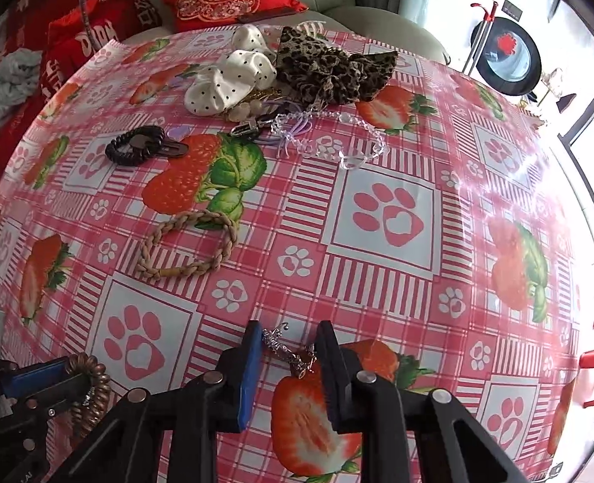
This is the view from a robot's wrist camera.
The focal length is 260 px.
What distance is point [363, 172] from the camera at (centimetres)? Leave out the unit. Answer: 16.6
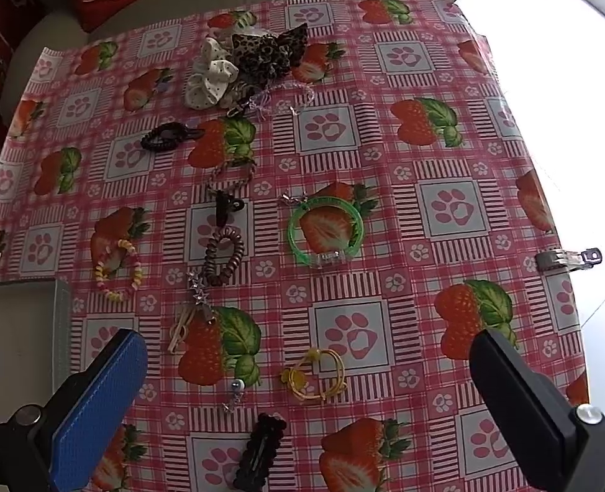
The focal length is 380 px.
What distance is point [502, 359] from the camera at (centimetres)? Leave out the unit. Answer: 9.0
